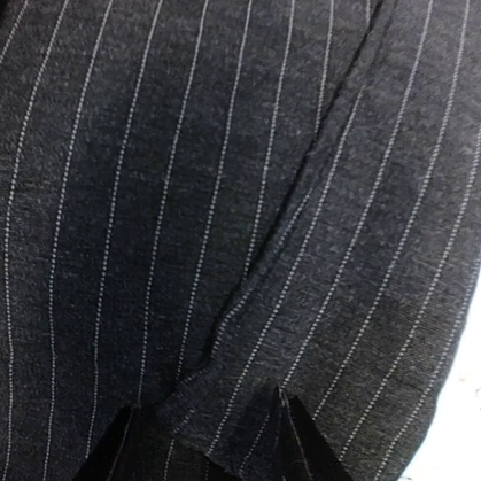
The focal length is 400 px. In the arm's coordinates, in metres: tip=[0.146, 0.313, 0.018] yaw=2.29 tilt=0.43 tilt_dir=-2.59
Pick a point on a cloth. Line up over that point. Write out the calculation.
Cloth: pixel (227, 409)
Spot straight below the gripper: (195, 401)
Offset right in the image ≈ 0.009 m
Offset up in the image ≈ -0.003 m
Image right, in the arm's axes = (cos(yaw), sin(yaw)) = (cos(2.29), sin(2.29)) = (-0.659, 0.752)
Image up, in the arm's axes = (-sin(yaw), cos(yaw)) = (-0.752, -0.659)
Move = offset right × image right + offset up × image up = 0.009 × (-0.659, 0.752) + (-0.003) × (-0.752, -0.659) = (-0.004, 0.009) m
Target = tip + move = (0.146, 0.313) + (-0.004, 0.009) = (0.142, 0.322) m
Distance to move = √((-0.004)² + 0.009²) = 0.010 m
Lined up to begin with (within 0.02 m)? 0.010 < 0.02, so yes
